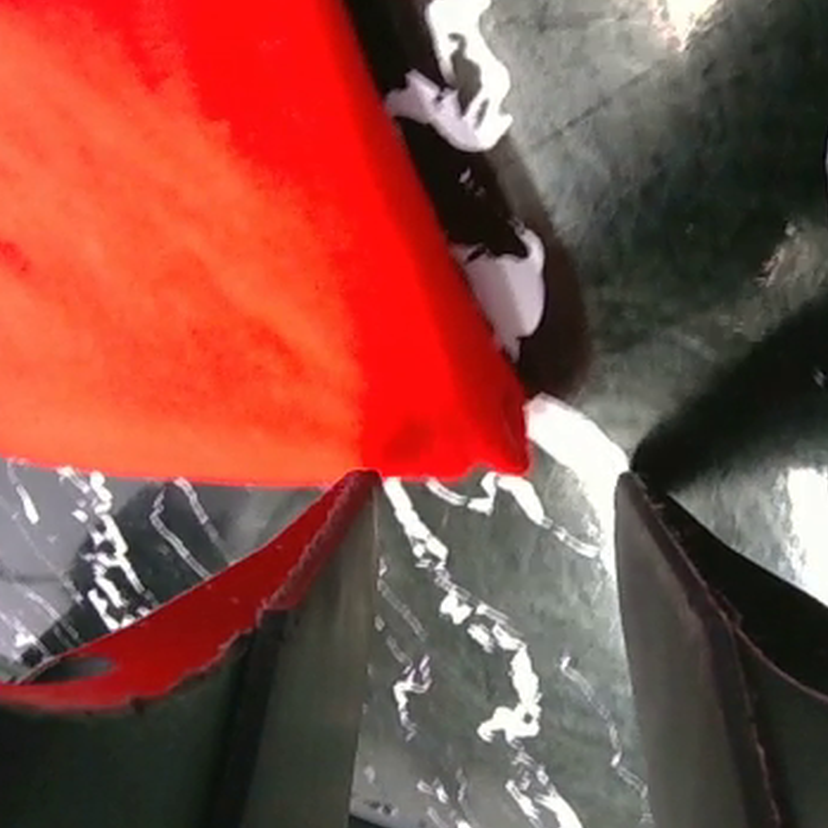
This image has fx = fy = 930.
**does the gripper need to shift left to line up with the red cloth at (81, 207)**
Yes.

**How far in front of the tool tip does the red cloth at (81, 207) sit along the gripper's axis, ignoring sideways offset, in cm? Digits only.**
3.9

